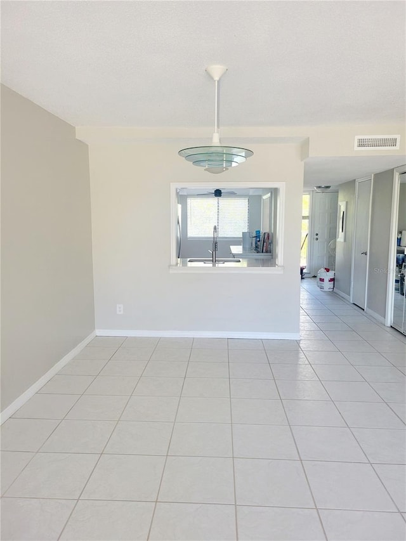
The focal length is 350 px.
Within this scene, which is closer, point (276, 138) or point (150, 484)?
point (150, 484)

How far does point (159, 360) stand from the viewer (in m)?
3.54

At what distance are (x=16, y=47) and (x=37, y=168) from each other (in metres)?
1.04

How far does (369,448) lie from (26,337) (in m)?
2.53

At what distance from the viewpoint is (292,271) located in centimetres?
405

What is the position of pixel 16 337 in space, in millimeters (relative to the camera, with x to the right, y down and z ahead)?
(-1374, 496, 2604)

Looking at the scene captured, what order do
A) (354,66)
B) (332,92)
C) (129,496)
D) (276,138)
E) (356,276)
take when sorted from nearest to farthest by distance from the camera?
(129,496) → (354,66) → (332,92) → (276,138) → (356,276)

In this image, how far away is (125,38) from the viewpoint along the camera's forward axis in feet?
6.06

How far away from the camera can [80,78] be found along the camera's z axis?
237 centimetres

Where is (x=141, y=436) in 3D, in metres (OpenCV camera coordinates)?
(-0.40, 1.08, 2.30)

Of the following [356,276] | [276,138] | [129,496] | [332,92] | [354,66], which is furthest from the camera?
[356,276]

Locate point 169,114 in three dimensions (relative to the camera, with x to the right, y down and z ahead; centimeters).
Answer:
(-30, -137, 310)

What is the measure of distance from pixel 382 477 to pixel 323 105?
2.63 metres

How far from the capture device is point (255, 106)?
9.46 feet

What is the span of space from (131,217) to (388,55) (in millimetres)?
2846

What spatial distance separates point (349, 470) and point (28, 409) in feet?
7.27

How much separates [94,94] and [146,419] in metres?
2.41

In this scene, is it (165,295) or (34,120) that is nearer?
(34,120)

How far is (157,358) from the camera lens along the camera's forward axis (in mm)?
3602

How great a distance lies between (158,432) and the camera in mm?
2332

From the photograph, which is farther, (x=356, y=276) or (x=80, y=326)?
(x=356, y=276)

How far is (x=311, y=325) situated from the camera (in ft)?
15.6

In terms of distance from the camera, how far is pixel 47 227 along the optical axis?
9.95 ft
